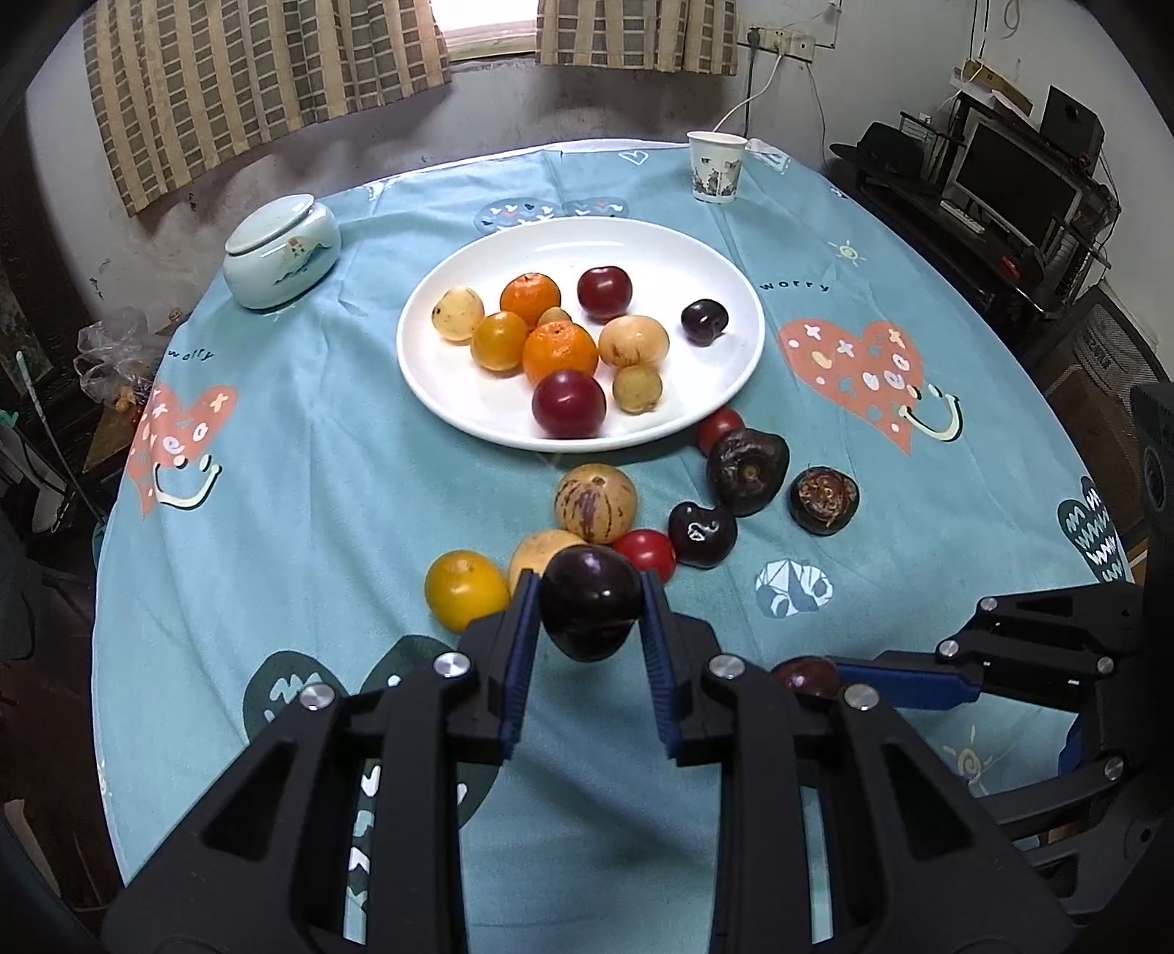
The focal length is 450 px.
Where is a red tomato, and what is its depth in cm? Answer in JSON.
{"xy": [646, 548], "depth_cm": 20.5}
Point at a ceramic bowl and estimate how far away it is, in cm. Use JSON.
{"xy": [279, 253], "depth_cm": 31.6}
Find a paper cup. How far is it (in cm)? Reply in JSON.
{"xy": [715, 153], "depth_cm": 40.1}
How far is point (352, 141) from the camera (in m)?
0.744
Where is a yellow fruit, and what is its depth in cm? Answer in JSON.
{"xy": [467, 588], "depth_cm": 18.6}
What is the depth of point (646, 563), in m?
0.203
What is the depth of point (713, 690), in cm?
7.3
